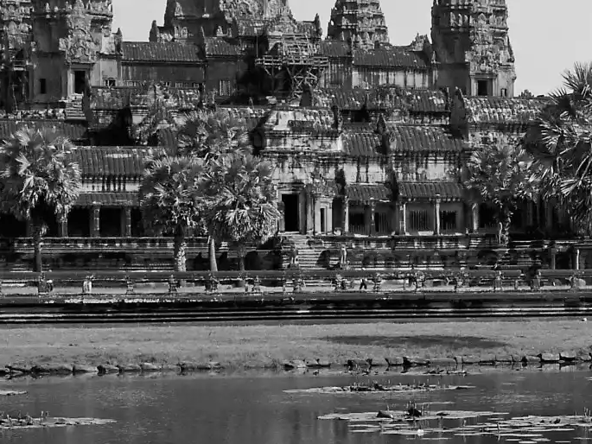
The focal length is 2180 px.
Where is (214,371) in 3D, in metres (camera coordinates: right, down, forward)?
(-1.89, 3.47, 50.75)

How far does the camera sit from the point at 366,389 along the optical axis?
45023mm

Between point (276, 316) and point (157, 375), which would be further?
point (276, 316)

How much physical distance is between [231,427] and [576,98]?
69.3 feet

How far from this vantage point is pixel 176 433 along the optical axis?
119 ft

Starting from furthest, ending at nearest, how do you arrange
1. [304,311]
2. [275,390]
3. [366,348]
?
[304,311] → [366,348] → [275,390]

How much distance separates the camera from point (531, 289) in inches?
2918

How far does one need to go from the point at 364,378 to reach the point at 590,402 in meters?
7.91

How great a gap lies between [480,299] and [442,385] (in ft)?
74.3

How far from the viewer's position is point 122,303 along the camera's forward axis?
65702 millimetres

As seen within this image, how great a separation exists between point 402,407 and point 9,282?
1640 inches

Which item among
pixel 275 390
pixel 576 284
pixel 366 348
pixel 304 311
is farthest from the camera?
pixel 576 284

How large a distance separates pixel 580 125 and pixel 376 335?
7.95 meters

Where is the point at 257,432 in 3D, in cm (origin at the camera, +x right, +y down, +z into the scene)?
(-65, 352, 3639)

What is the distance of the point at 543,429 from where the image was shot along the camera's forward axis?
35.8 meters

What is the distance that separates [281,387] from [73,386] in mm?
4518

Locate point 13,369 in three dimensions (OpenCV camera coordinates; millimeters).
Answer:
(-6411, 3350, 49675)

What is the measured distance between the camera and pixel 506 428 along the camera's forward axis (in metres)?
35.8

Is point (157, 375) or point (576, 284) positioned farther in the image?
point (576, 284)

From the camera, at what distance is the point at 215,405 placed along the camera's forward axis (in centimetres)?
4172

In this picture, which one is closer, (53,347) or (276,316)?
(53,347)

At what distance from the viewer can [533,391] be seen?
44583mm

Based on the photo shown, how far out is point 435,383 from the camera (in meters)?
46.7
